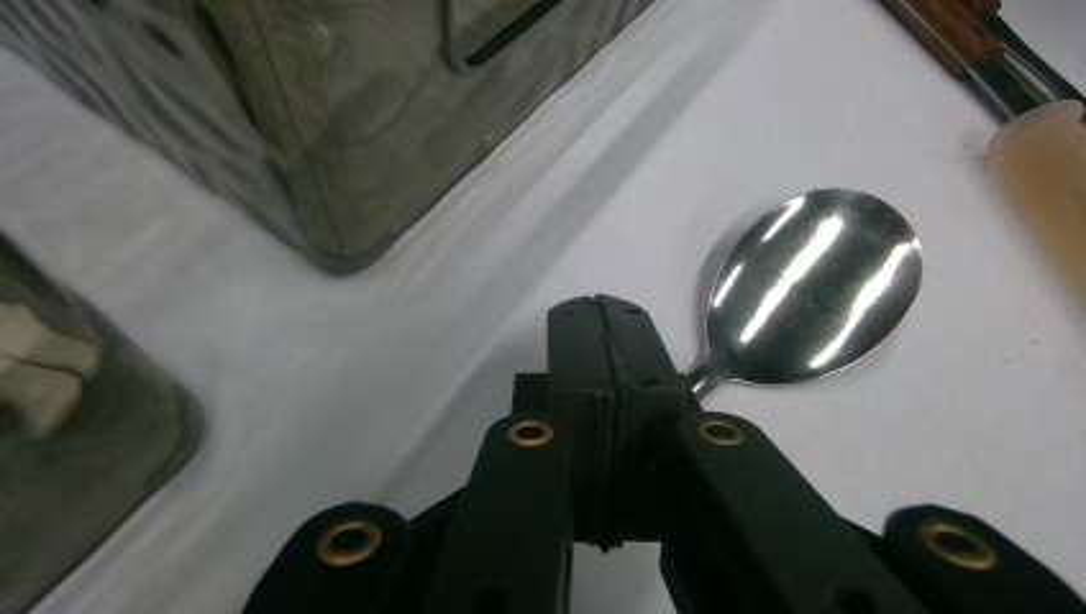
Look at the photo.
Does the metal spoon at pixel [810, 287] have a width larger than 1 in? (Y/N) Y
